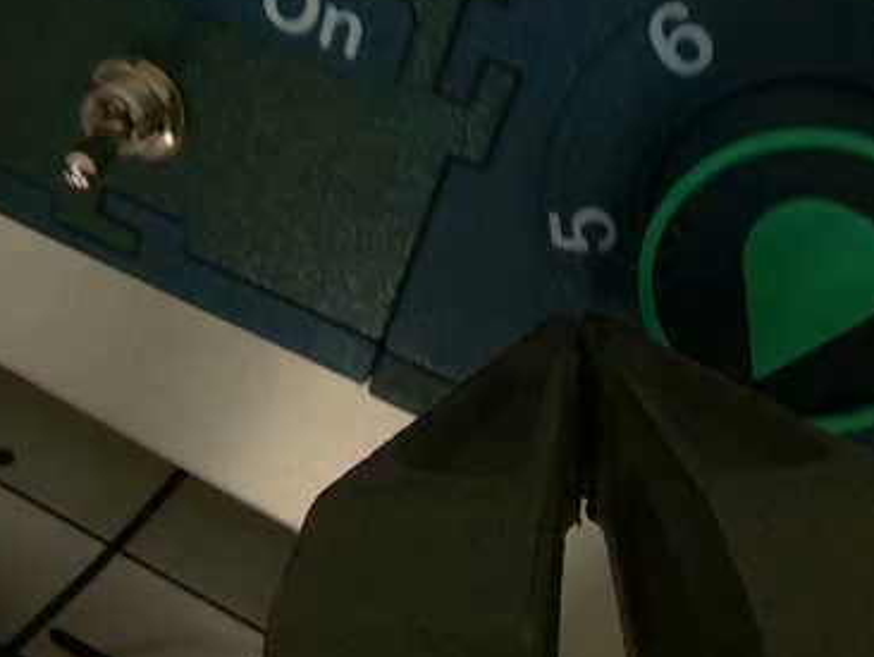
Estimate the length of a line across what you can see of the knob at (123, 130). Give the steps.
Actual size: about 1.5 cm
Opposite edges: (80, 116), (178, 148)
Size in pixels = sqrt((178 - 80)^2 + (148 - 116)^2) = 103 px
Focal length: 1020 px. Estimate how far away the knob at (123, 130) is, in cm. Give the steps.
Depth = focal length * actual size / size in pixels = 1020 * 1.5 / 103 = 14.9 cm
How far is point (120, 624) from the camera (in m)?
0.47
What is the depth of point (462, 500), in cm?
8.4
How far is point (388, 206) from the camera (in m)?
0.16
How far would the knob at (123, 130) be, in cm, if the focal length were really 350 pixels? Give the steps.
Depth = focal length * actual size / size in pixels = 350 * 1.5 / 103 = 5.1 cm
